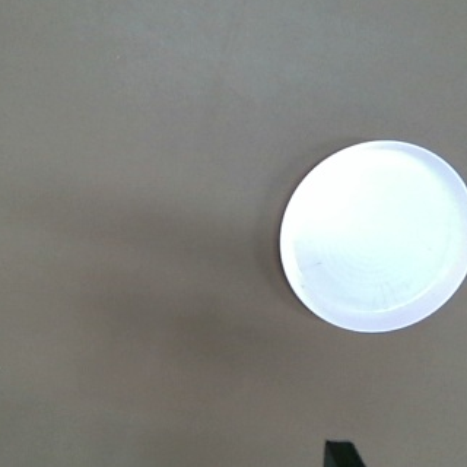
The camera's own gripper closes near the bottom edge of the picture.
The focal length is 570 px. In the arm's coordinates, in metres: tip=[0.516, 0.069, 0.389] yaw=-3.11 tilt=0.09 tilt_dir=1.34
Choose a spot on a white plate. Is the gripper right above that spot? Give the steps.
White plate: at (380, 221)
Where the gripper would land: (195, 226)
Gap right in the image ≈ 0.178 m
Gap up in the image ≈ 0.004 m
Image right, in the arm's axes = (cos(yaw), sin(yaw)) = (cos(-3.11), sin(-3.11)) = (-1.000, -0.032)
Image up, in the arm's axes = (-sin(yaw), cos(yaw)) = (0.032, -1.000)
Move = gap right × image right + gap up × image up = 0.178 × (-1.000, -0.032) + 0.004 × (0.032, -1.000) = (-0.178, -0.010) m
Target = tip + move = (0.516, 0.069) + (-0.178, -0.010) = (0.338, 0.059) m
Length of the move = √((-0.178)² + (-0.010)²) = 0.178 m
Lined up (within 0.02 m)? 0.178 ≥ 0.02, so no
